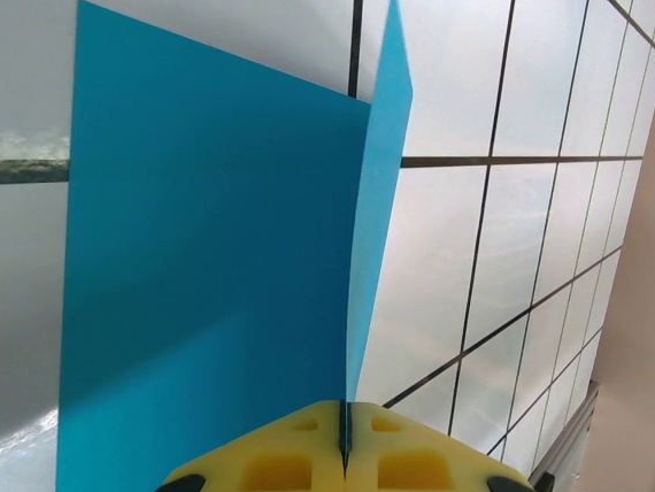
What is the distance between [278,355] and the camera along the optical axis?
0.133 m

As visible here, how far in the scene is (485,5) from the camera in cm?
17.6

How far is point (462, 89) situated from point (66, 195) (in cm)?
14.7

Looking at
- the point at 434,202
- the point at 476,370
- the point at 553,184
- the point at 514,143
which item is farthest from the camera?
the point at 553,184

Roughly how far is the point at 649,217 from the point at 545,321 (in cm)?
31.4

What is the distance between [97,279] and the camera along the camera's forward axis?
9.1 cm

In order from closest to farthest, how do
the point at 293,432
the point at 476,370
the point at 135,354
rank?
the point at 293,432 < the point at 135,354 < the point at 476,370

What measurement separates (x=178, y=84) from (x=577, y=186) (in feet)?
1.020

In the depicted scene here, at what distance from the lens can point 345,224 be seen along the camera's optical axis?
14.2 centimetres

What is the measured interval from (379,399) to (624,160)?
1.258 feet

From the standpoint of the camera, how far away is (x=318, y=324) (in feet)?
0.470

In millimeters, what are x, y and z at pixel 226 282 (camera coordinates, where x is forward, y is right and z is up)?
(114, -25, -9)

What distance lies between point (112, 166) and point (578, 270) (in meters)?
0.391

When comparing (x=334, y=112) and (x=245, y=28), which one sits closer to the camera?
(x=245, y=28)

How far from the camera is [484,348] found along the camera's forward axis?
25.8 cm

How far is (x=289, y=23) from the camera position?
0.367 ft

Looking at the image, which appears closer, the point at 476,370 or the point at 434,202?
the point at 434,202

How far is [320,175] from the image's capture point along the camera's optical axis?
0.427ft

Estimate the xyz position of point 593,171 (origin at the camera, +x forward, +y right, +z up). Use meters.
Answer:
(0.349, 0.208, 0.058)

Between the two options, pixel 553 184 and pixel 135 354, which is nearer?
pixel 135 354

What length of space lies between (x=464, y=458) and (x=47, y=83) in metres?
0.091

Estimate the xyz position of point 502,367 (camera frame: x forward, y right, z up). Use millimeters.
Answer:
(289, 114, -79)

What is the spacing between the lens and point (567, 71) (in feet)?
0.846
